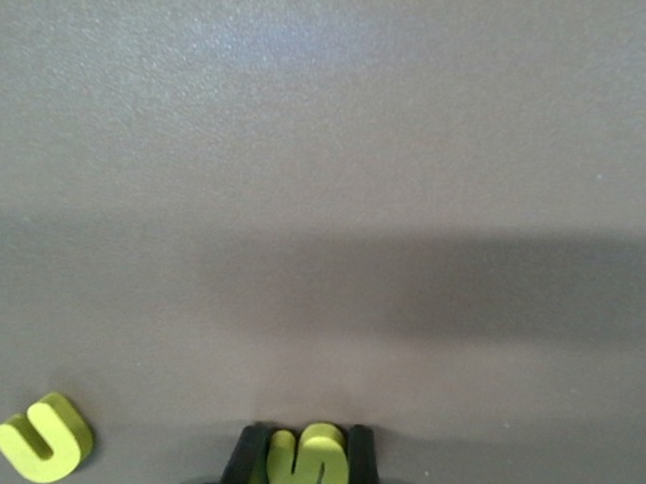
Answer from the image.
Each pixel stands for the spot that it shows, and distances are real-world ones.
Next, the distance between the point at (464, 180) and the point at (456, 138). 1.1cm
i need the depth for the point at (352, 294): 14.8cm
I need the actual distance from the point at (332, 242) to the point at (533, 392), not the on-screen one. 7.4cm
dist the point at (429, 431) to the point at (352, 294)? 4.8cm
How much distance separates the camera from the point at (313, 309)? 15.0cm
